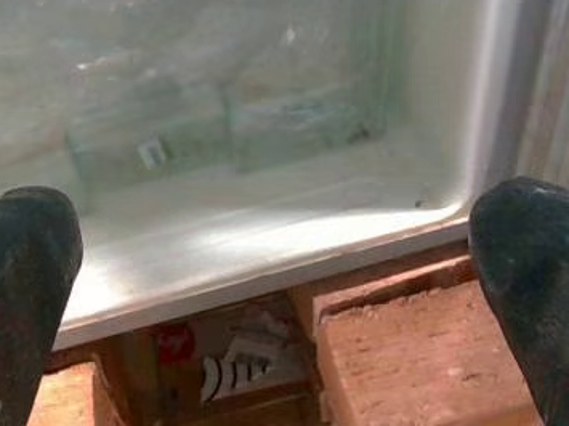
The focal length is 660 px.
Input: The bricks at pixel (428, 365) is how far from the camera? [cm]
Output: I'd say 40.8 cm.
Input: Range to the spot at pixel (183, 104)? [cm]
Output: It's roughly 43.0 cm from the lens.
Input: I'd like the distance from the camera to the spot at pixel (121, 165). [cm]
Output: Looks like 44.7 cm.
Input: Could you estimate how far the spot at pixel (353, 167) is from the camera? [cm]
Output: Somewhere near 46.5 cm.
